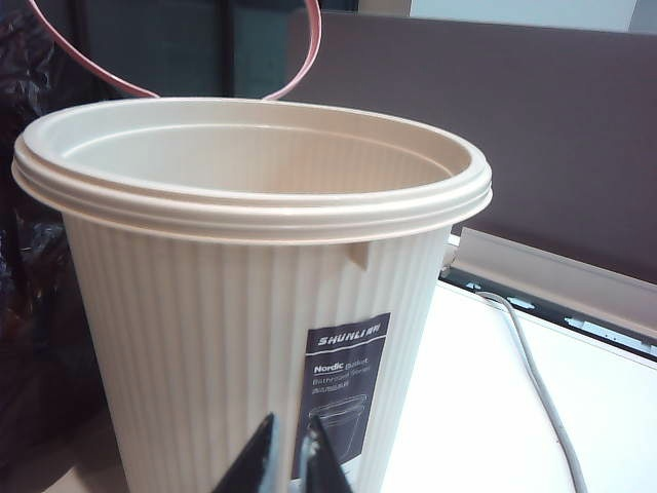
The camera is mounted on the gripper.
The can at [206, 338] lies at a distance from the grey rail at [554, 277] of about 60.0 cm.
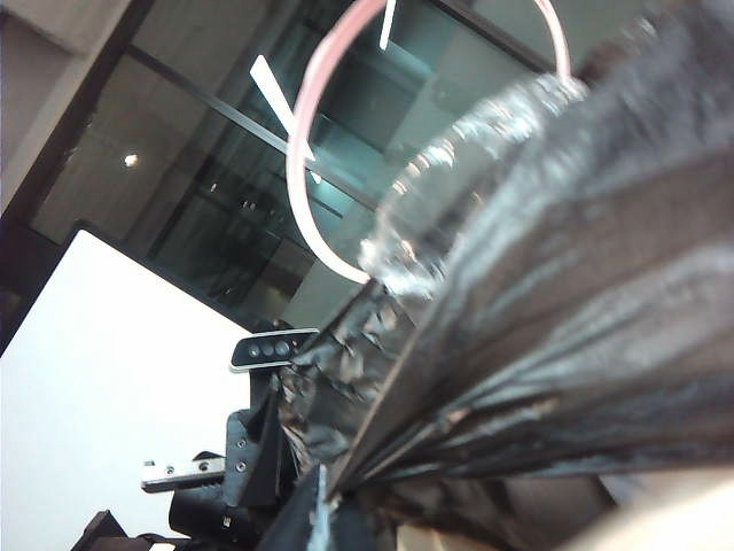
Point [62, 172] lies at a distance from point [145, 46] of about 78.7 cm.
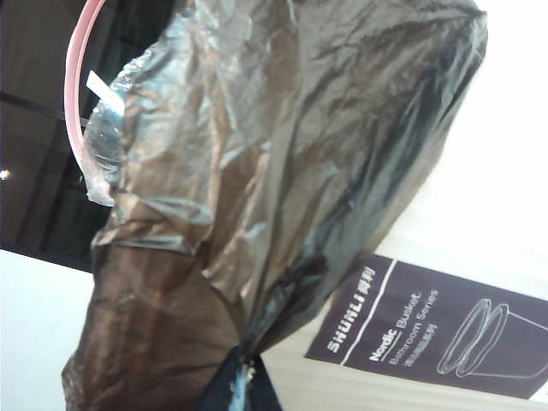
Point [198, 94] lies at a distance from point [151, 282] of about 4.5 cm.
